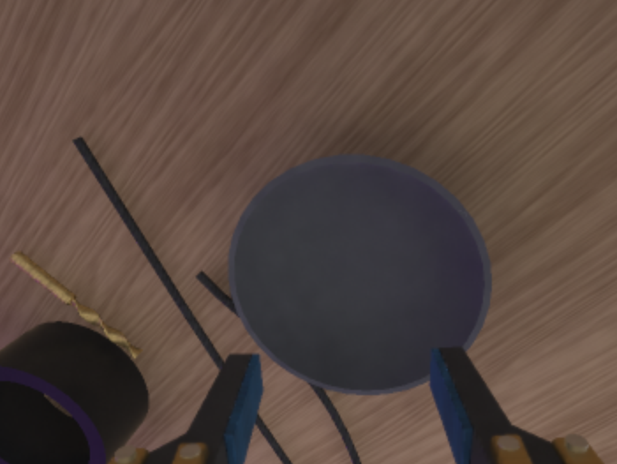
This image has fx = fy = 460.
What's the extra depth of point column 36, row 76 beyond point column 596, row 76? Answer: About 0.055m.
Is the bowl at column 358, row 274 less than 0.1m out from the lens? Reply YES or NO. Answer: NO.
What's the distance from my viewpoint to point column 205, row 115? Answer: About 0.229m.
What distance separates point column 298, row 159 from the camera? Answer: About 0.225m.
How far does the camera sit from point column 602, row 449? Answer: About 0.238m.
